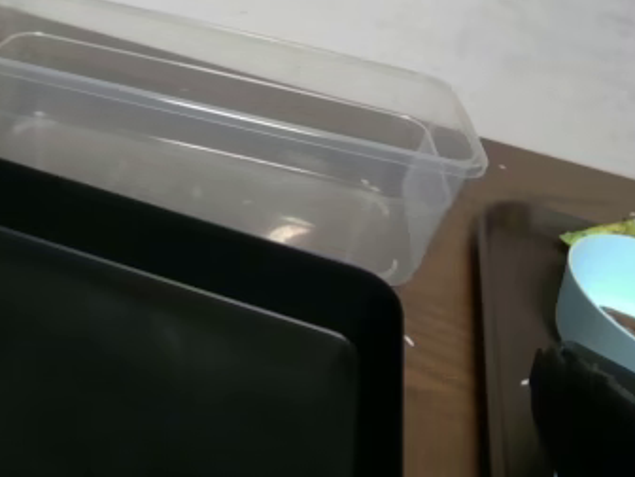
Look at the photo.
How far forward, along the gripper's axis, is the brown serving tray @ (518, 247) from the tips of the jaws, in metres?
0.307 m.
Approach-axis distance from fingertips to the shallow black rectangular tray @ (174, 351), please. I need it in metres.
0.165 m.
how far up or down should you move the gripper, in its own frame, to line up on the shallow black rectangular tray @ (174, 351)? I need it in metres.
Down: 0.150 m.
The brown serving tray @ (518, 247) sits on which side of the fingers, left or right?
Right.
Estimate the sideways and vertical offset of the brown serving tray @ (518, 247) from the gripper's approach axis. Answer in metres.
Right: 0.202 m; down: 0.184 m.
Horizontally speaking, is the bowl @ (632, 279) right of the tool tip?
Yes.
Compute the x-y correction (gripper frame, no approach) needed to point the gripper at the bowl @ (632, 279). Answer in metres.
Right: 0.251 m; down: 0.171 m.
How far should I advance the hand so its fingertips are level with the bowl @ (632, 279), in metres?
0.251 m.
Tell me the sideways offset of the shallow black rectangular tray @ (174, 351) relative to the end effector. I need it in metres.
Left: 0.035 m.
